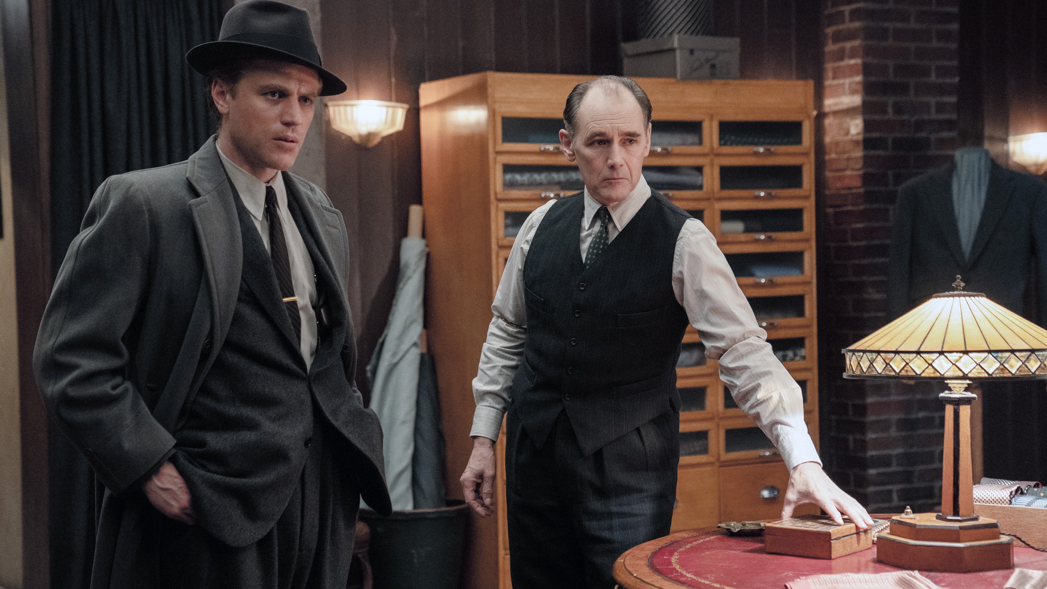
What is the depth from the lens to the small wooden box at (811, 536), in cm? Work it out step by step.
Edge pixels: (763, 531), (872, 543)
Real size across the view ≈ 18.8 cm
Size in pixels = √((872 − 763)² + (543 − 531)²) = 110 px
Focal length ≈ 1010 px
Depth = focal length × real size / size in pixels = 1010 × 18.8 / 110 = 172.6 cm
